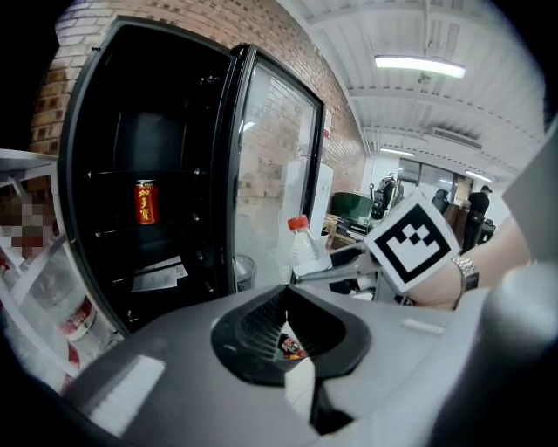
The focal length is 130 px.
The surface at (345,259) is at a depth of 8.4 in.
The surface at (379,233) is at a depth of 4.0 in.
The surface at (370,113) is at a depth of 91.5 in.
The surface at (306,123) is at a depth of 16.9 in.
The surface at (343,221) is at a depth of 51.9 in.
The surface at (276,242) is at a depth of 20.8 in.
